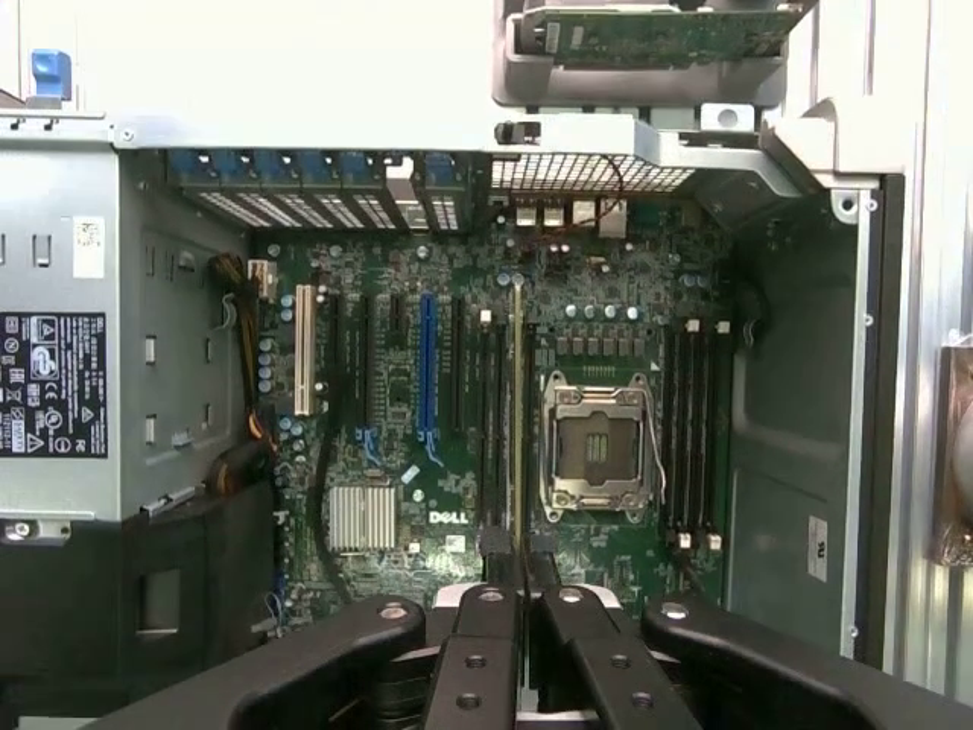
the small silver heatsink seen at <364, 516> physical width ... 4.4 centimeters
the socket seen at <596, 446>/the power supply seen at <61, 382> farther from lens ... the socket
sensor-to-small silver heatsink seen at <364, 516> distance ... 40.5 centimeters
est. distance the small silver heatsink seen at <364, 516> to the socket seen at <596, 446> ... 16.4 centimeters
